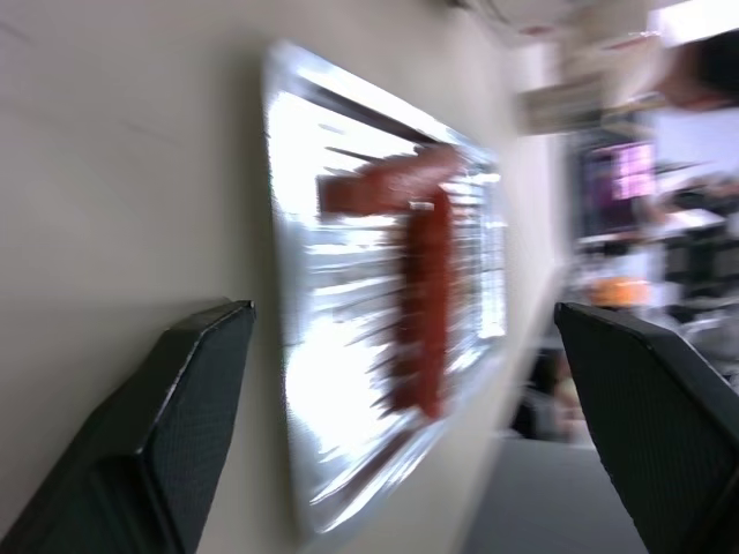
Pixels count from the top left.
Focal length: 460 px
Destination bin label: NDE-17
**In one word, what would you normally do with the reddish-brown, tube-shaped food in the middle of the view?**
Eating

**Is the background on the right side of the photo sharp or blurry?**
Quite blurry

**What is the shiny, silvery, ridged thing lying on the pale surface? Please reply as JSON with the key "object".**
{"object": "metal tray"}

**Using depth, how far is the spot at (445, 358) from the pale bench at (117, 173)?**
roughly 12.8 centimetres

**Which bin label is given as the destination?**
Bin NDE-17

